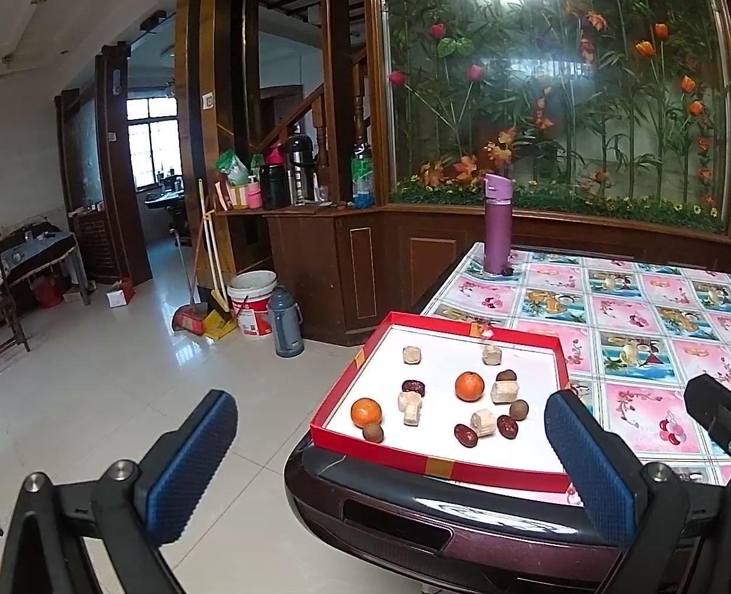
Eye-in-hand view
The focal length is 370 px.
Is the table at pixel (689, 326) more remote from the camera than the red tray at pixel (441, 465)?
Yes.
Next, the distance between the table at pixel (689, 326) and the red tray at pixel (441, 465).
57cm.
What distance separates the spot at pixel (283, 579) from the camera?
78cm.
